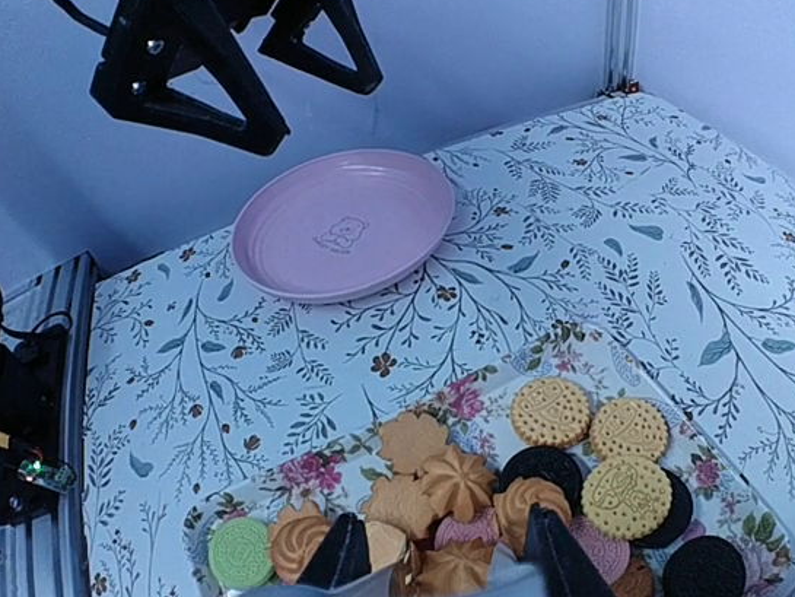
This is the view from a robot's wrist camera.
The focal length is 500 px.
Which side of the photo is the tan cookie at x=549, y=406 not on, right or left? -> left
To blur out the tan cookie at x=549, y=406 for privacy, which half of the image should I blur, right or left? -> right
